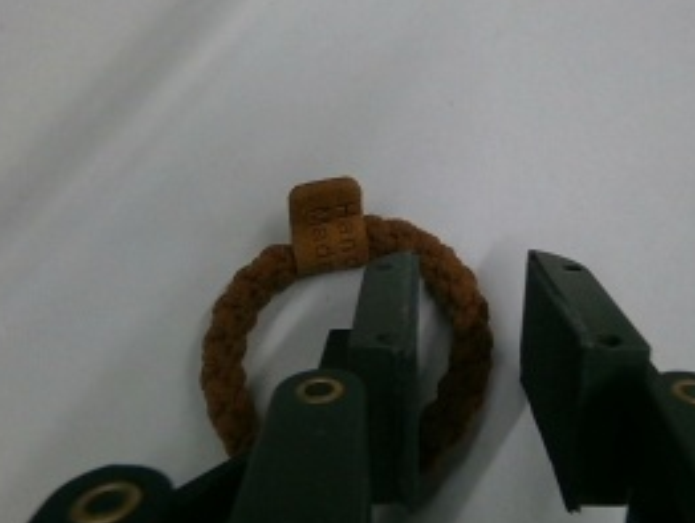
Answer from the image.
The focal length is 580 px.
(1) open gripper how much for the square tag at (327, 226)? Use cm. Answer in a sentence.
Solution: The real width of the square tag at (327, 226) is roughly 1.5 centimetres.
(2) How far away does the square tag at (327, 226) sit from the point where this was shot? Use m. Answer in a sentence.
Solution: The camera sees the square tag at (327, 226) at a depth of 0.114 metres.
